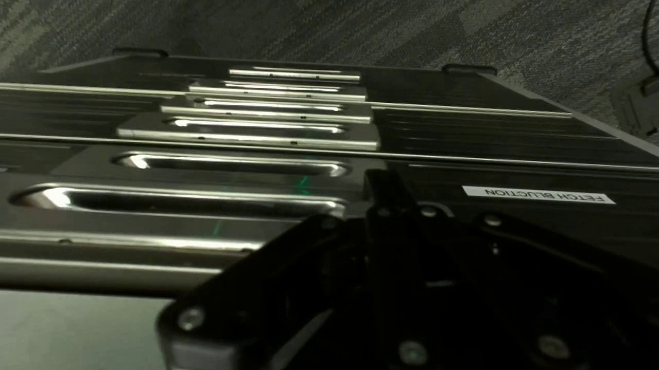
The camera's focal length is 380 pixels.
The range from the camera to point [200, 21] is 35.5 in.
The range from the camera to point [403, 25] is 34.6 in.
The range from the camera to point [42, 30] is 36.7 in.
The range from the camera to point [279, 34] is 35.5 in.
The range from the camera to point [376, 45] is 35.4 in.
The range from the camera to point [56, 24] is 36.4 in.
